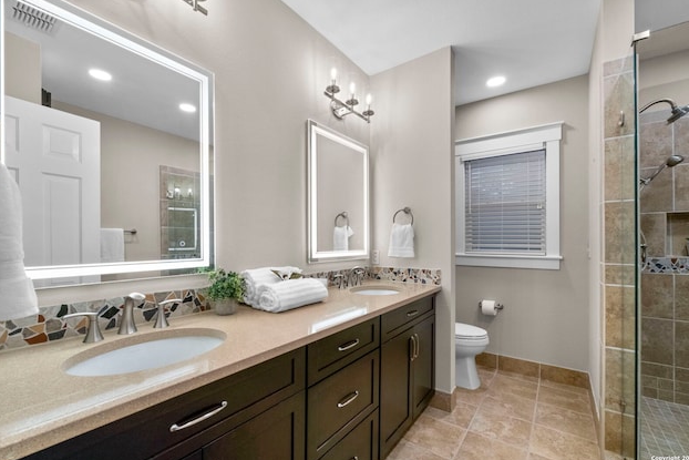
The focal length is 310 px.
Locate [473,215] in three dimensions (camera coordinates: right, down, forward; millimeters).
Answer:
(1240, -138, 2996)

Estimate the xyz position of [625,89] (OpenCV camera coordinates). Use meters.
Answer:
(1.42, -0.71, 1.58)

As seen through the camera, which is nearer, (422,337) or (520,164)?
(422,337)

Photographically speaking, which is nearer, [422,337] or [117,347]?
[117,347]

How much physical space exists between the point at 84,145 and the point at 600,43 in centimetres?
254

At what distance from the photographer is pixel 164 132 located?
4.39ft

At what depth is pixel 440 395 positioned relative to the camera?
220 cm

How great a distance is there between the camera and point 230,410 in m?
0.84

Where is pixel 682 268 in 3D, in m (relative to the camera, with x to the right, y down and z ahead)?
(2.26, 0.26, 2.09)

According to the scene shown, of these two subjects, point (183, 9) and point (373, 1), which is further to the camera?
point (373, 1)

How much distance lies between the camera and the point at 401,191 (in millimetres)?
2432

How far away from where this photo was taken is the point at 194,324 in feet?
3.92

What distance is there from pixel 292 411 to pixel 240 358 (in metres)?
0.33

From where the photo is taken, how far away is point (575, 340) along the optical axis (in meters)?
2.53

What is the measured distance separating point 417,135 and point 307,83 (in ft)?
2.91

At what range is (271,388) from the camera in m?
0.96

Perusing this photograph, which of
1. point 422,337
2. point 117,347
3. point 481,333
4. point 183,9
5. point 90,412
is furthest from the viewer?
point 481,333

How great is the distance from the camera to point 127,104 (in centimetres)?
122

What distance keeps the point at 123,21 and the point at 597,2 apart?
2.41 meters

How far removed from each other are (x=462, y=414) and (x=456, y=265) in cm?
134

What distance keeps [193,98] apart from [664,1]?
2.56 m

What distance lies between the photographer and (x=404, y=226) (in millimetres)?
2305

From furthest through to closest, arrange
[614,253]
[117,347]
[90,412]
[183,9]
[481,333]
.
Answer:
1. [481,333]
2. [614,253]
3. [183,9]
4. [117,347]
5. [90,412]
